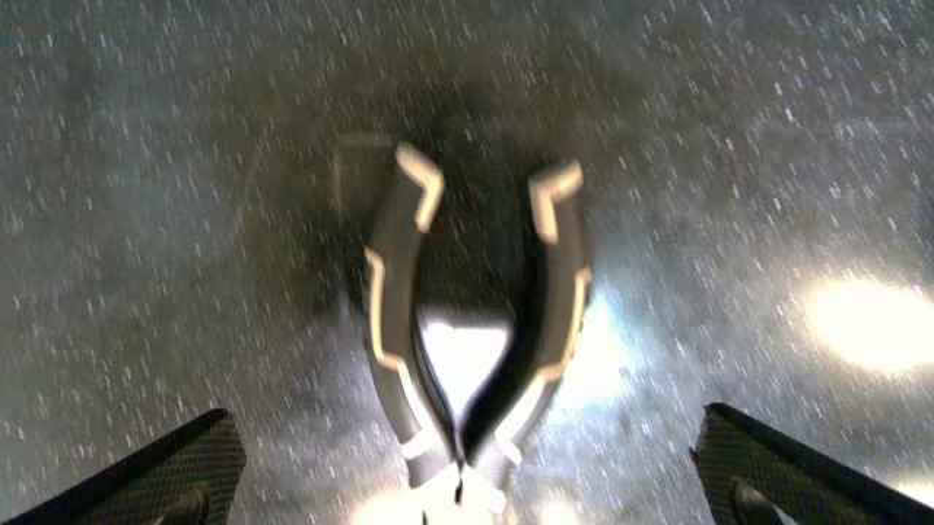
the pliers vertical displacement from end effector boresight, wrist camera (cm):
4.0 down
